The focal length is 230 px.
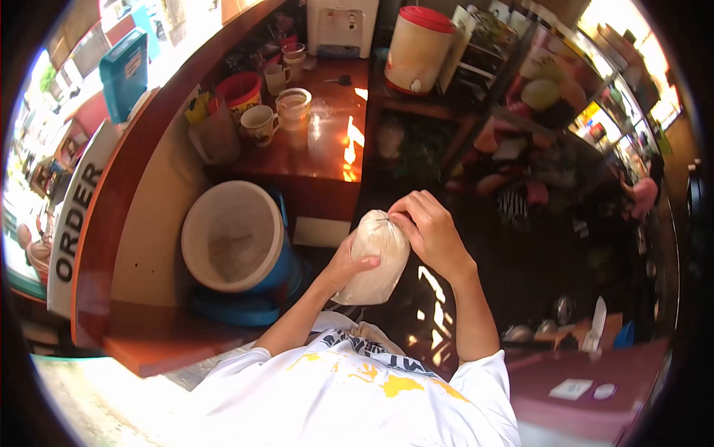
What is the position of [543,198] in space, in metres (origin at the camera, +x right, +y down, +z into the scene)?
(1.652, -0.170, 1.490)

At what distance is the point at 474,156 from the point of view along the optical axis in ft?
4.10

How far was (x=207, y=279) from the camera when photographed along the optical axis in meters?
0.49

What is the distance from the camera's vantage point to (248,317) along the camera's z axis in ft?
2.35

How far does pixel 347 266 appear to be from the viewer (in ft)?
1.09

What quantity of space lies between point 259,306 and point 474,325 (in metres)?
0.79

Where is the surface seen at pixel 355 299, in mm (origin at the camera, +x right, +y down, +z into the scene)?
(1, 146, 394)

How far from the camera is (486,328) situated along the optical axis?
0.28 meters

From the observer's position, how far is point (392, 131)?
131.6 centimetres

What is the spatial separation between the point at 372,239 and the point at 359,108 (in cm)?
64.2

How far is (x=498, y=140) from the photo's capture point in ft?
3.51

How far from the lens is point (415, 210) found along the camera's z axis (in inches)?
11.25

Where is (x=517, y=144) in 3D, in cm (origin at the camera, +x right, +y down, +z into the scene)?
(98.8, -44.1, 108.1)

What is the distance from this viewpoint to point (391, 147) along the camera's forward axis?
139.2 cm

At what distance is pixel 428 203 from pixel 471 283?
12.8 centimetres

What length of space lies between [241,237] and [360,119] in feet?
1.87

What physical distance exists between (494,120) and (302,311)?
1.20 m
